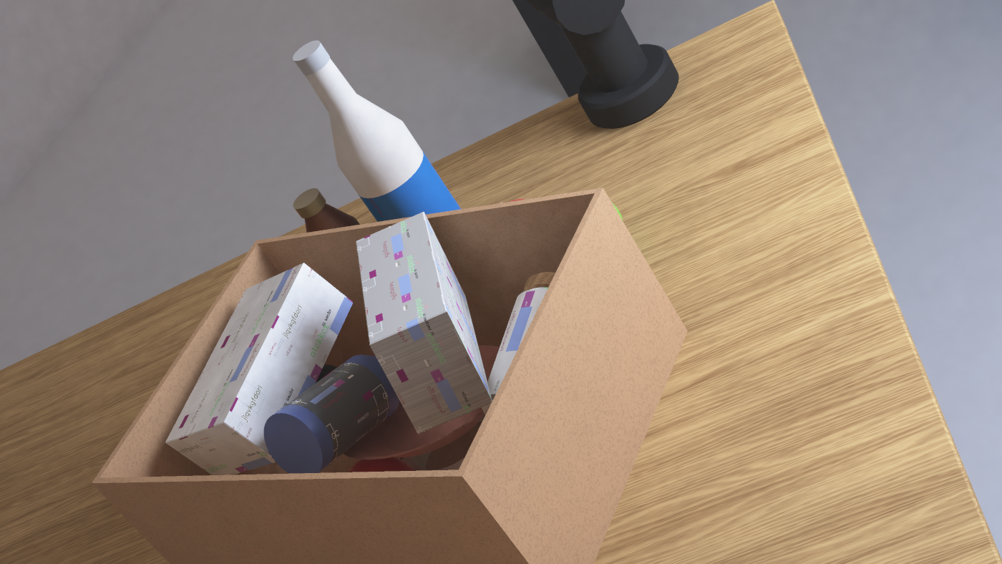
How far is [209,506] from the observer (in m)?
1.230

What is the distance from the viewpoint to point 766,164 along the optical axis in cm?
144.3

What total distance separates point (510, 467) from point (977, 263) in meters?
1.466

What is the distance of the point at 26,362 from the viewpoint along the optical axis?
1.920 meters

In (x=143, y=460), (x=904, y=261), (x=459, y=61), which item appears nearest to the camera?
(x=143, y=460)

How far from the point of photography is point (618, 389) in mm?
1219

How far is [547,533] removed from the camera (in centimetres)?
112.2

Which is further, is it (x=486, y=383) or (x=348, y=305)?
(x=348, y=305)

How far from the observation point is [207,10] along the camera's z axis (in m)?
5.039

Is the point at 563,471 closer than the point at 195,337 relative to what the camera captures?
Yes

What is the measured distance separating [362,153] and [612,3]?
0.320 m

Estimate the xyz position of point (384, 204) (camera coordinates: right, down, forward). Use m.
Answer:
(-0.112, -0.075, 1.456)

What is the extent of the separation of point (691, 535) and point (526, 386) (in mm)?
170

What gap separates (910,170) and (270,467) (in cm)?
152.5

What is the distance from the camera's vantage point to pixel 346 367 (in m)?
1.295

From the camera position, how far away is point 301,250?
1.439m

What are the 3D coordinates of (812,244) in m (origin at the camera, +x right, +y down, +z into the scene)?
(0.273, -0.033, 1.322)
